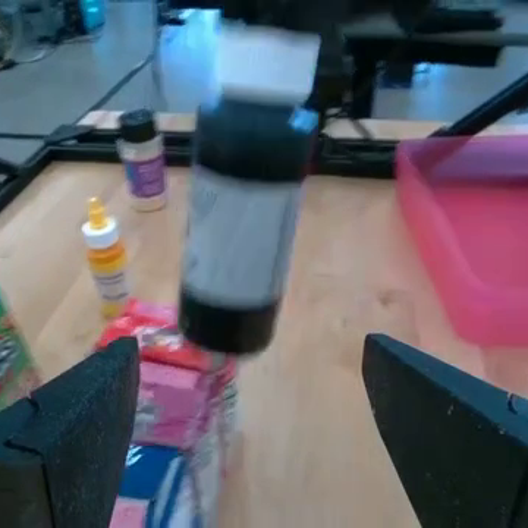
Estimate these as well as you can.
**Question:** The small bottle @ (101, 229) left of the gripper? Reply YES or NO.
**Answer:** YES

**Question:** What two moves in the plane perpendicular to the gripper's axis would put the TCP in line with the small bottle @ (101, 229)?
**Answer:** 95 mm to the left, 46 mm down

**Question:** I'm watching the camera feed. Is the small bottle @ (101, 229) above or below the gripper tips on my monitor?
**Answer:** Above

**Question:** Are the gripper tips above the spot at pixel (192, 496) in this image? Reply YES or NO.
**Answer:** YES

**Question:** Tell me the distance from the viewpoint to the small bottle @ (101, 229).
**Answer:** Roughly 384 mm

